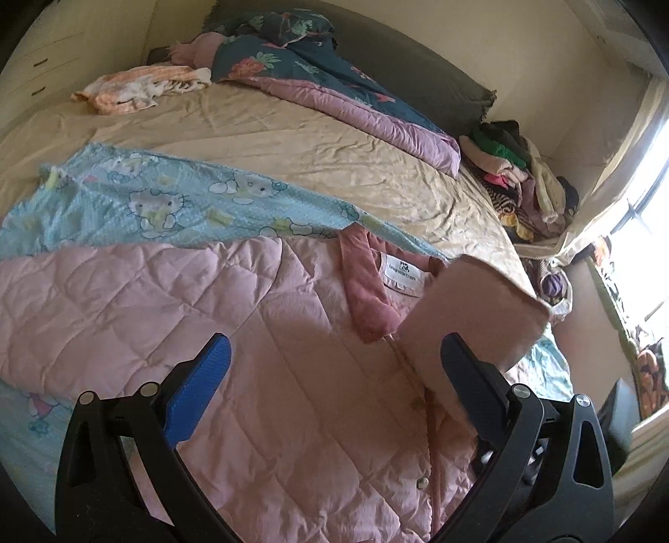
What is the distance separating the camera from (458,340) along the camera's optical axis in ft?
0.317

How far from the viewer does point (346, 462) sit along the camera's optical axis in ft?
0.612

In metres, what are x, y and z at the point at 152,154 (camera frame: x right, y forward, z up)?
(-0.342, 0.364, 0.213)

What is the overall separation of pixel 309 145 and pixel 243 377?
2.023 ft

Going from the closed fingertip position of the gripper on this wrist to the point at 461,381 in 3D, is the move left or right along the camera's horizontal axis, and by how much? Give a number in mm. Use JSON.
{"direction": "right", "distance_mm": 51}

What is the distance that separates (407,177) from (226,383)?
791 mm

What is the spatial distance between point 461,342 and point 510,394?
3.5 cm

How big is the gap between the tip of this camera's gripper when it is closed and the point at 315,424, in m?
0.133

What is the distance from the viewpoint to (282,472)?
16.1 cm

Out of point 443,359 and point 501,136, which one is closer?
point 443,359

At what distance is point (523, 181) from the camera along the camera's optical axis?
1.259 metres

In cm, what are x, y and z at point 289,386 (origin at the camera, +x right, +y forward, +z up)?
(-4.1, 21.8, -11.1)

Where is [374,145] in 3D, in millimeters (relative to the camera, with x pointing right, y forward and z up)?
(151, 882, 455)

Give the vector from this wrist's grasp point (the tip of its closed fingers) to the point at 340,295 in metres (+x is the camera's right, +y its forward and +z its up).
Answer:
(0.008, 0.182, 0.000)

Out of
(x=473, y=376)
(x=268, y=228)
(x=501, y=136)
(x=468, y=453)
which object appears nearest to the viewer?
(x=473, y=376)

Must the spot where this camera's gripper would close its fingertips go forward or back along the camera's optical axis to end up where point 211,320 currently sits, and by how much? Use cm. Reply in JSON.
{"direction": "forward", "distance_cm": 8.9}

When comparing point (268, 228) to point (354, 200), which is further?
point (354, 200)

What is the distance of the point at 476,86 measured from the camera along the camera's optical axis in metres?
1.338

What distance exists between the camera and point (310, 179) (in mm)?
521

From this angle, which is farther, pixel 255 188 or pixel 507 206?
pixel 507 206

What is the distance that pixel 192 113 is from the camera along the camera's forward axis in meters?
0.545

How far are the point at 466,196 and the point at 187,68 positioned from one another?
1260mm

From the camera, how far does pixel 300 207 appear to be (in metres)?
0.417

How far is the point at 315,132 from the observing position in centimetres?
72.8

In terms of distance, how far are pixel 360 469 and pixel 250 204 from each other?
0.380 meters

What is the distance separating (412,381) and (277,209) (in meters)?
0.317

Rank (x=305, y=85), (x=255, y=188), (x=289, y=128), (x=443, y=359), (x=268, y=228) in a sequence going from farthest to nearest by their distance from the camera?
(x=305, y=85), (x=289, y=128), (x=255, y=188), (x=268, y=228), (x=443, y=359)
